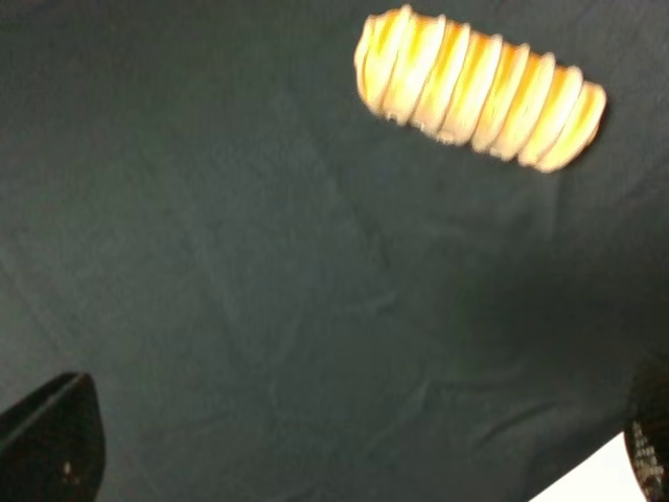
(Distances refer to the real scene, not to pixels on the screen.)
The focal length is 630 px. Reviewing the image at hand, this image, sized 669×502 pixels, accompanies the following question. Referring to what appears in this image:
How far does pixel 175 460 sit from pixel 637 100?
36.0 centimetres

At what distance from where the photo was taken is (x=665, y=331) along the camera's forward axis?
15.46 inches

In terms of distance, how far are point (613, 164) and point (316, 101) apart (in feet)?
0.62

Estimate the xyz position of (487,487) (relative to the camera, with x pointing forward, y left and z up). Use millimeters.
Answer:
(391, -94, -146)

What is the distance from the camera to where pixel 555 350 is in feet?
1.29

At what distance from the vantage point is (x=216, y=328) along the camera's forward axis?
0.40 metres

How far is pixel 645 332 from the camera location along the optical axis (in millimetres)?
393

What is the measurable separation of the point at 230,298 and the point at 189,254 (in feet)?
0.12

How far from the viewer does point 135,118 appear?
0.40 meters

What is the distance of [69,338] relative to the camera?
393 mm

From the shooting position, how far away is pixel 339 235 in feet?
1.30

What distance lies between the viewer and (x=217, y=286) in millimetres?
396

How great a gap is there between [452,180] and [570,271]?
0.300 feet

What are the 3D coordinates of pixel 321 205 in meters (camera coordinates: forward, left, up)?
(0.397, 0.007, 0.026)

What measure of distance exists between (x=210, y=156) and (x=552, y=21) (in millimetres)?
228

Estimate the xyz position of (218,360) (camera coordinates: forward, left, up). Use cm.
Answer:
(39.4, 7.1, -7.0)

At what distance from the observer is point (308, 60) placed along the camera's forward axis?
39.9 centimetres

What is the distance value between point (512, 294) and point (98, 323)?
0.26 metres
